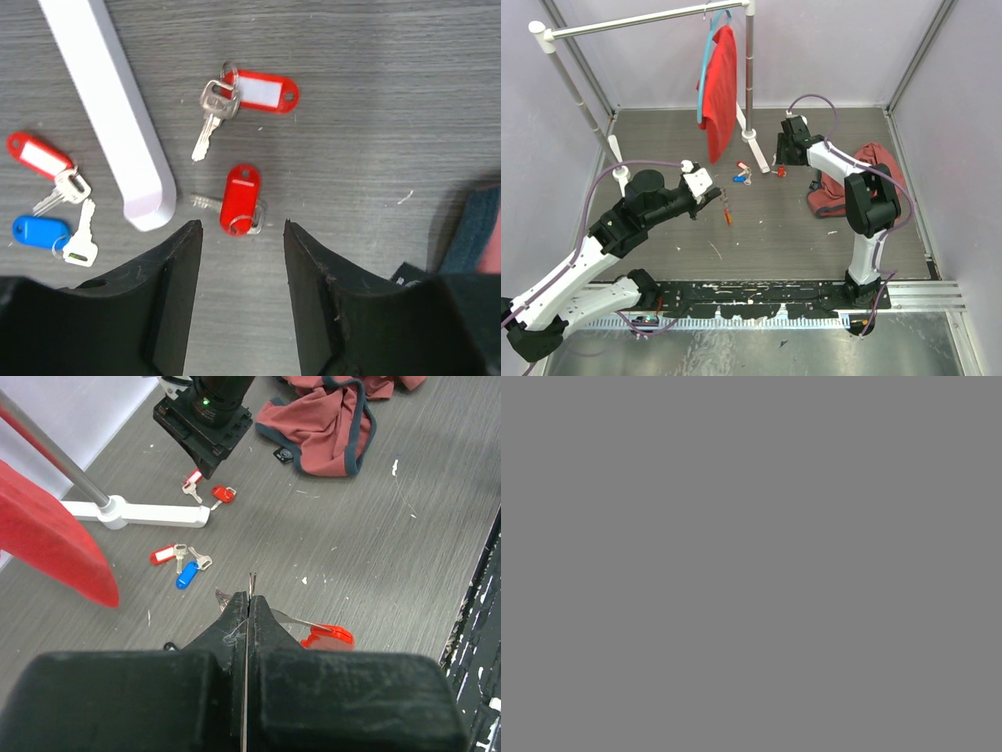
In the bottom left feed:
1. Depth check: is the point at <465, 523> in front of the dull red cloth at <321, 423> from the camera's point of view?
yep
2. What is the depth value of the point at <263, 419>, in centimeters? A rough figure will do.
about 55 cm
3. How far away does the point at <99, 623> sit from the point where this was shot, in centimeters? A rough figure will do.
about 48 cm
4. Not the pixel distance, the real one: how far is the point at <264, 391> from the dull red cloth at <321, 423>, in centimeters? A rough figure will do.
about 17 cm
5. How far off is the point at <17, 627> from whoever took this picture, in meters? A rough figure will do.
about 0.51 m
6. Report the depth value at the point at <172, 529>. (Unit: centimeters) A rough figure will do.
about 52 cm
